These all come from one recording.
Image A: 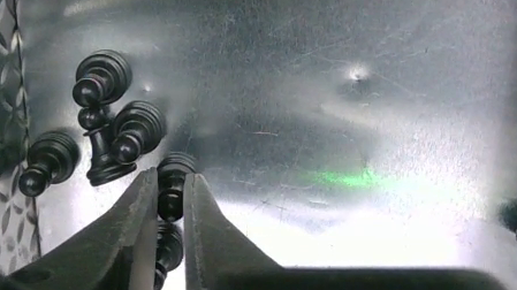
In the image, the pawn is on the left.
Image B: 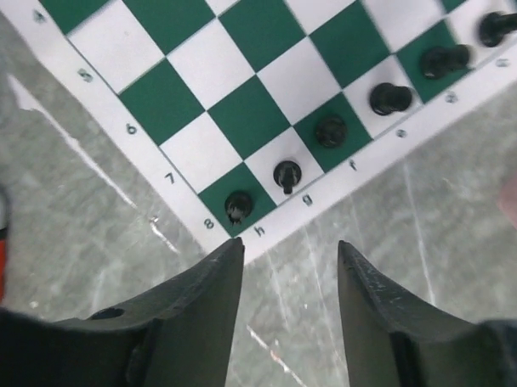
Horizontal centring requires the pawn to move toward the left.
